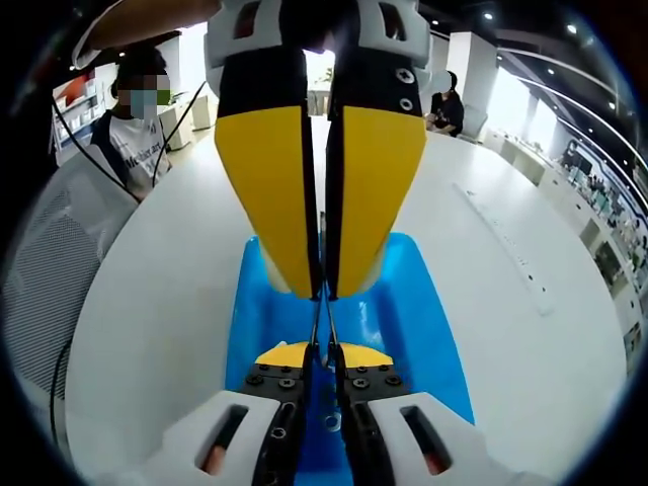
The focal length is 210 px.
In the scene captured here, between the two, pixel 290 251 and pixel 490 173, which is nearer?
pixel 290 251

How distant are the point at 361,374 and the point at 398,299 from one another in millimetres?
95

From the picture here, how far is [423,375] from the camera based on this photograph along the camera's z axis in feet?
0.368

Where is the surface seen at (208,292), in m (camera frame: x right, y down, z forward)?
(-0.105, 0.039, 0.168)

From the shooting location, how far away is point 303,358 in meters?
0.088

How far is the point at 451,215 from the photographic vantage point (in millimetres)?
274

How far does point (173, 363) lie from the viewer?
0.117 m

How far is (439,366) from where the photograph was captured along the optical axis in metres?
0.100

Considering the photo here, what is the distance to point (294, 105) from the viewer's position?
0.133 feet

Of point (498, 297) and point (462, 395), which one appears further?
point (498, 297)

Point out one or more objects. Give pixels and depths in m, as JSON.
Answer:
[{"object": "container floor", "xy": [415, 305], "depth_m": 0.136}]

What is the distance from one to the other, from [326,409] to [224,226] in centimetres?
21.1

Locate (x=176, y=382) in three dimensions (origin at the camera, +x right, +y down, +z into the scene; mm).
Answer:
(-113, 101, 108)

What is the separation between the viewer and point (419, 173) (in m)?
0.361

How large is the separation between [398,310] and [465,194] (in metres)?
0.299

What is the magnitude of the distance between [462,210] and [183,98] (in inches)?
176.61

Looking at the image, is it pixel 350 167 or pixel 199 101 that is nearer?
pixel 350 167

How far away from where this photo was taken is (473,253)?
0.727 feet
